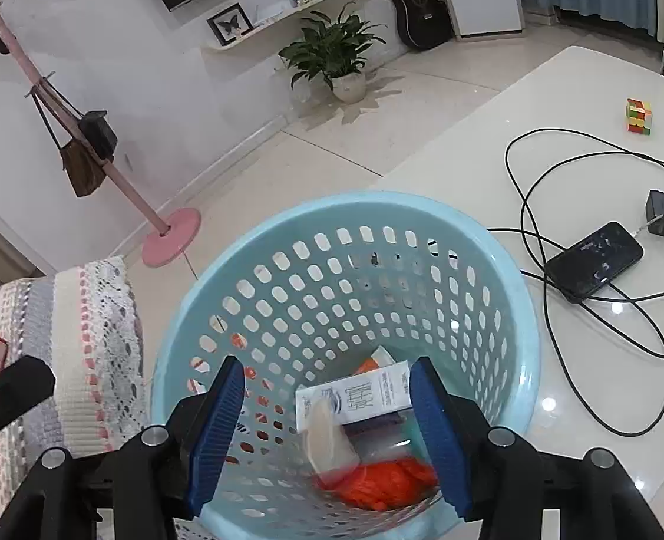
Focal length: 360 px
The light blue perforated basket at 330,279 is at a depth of 0.345 metres.
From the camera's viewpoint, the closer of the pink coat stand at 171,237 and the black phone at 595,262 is the black phone.
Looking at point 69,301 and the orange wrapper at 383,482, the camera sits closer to point 69,301.
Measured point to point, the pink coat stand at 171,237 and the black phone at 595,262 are 1.643 metres apart.
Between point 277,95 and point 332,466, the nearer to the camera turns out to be point 332,466.
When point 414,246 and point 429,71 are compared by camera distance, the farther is point 429,71.
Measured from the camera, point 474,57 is 1.711 metres away.
